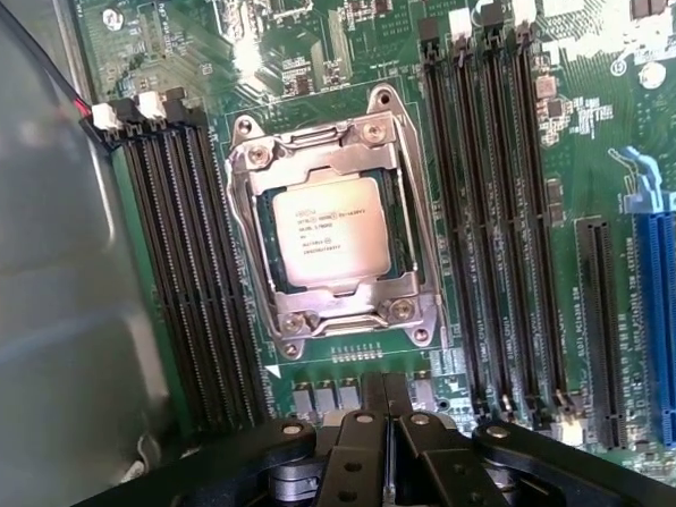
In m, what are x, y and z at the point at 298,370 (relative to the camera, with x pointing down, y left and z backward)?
(0.052, 0.017, -0.196)

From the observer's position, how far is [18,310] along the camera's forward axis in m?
0.145

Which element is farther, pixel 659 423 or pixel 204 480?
pixel 659 423

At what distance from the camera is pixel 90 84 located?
19.2 centimetres

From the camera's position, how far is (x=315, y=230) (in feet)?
0.580

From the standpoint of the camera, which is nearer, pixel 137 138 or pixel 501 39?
pixel 501 39

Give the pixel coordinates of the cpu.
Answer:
(331,231)

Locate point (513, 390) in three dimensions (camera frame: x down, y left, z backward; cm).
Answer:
(5.5, -7.1, -17.6)

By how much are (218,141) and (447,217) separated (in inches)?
3.88

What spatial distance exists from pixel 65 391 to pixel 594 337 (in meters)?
0.198

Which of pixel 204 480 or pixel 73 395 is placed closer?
pixel 204 480

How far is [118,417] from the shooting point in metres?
0.184

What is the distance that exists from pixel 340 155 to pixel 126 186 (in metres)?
0.096

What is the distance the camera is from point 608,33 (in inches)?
6.10

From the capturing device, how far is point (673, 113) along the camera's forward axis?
6.11 inches

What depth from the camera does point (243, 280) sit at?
19.5cm

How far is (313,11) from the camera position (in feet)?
0.564

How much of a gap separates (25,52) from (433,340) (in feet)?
0.618
